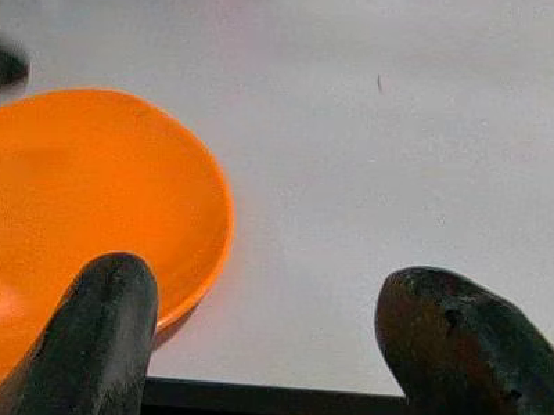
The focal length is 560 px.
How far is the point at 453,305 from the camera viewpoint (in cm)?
8.1

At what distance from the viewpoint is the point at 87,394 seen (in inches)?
2.34

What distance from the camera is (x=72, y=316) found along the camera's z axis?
0.071 meters

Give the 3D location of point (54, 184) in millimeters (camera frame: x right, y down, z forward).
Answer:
(-118, -12, 289)

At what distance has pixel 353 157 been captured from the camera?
308 millimetres

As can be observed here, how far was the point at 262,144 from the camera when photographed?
1.041 feet

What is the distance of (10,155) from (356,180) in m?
0.191

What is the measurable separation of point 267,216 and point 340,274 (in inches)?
1.85

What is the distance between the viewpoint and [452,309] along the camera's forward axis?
0.262ft

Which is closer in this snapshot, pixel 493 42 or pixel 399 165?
pixel 399 165

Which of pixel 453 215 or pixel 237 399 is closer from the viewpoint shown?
pixel 237 399

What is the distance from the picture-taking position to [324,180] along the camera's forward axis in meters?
0.285

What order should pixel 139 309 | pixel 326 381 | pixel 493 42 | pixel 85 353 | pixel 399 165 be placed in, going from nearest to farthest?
pixel 85 353, pixel 139 309, pixel 326 381, pixel 399 165, pixel 493 42

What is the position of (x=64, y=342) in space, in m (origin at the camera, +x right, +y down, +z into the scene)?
(-0.026, 0.016, 0.065)

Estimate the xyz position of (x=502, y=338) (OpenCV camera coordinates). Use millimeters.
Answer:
(28, 17, 72)

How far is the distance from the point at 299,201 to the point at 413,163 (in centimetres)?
7.3

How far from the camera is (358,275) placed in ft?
0.737

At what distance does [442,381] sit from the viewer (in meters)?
0.080

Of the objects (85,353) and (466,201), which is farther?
(466,201)

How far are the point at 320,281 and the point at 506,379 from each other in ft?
0.507

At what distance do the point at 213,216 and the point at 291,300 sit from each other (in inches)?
2.31

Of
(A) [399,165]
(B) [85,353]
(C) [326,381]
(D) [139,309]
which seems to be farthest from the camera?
(A) [399,165]

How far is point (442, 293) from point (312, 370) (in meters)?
0.110
